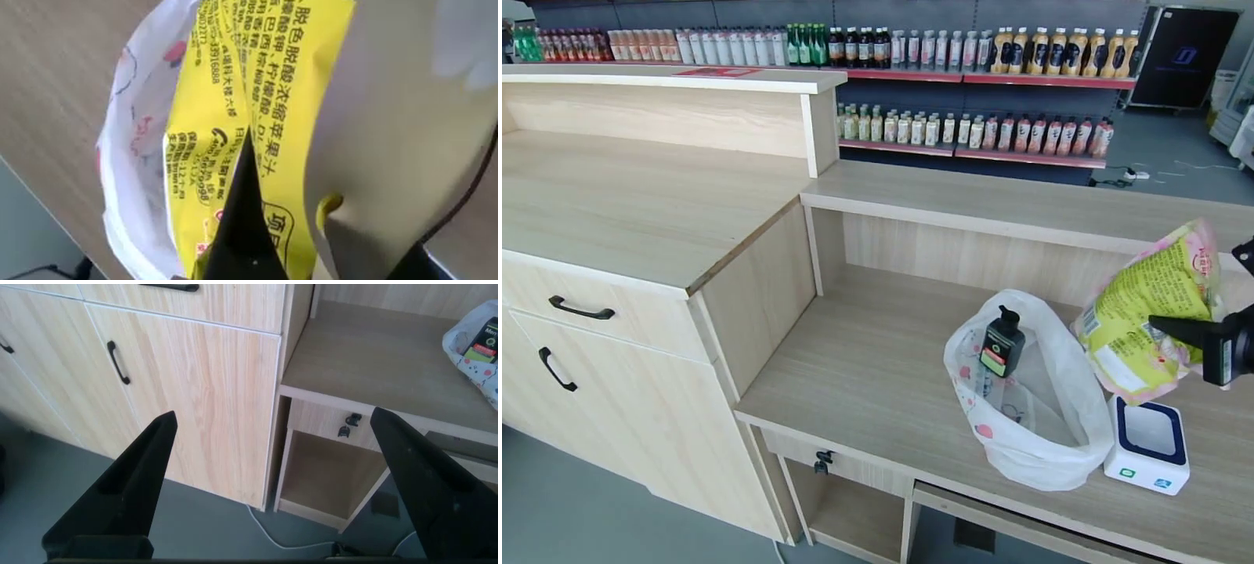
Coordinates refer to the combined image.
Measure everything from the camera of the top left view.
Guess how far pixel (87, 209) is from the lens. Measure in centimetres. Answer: 39.1 cm
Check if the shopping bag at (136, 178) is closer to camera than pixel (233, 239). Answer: No
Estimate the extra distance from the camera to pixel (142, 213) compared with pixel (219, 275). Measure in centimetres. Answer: 23.6 cm
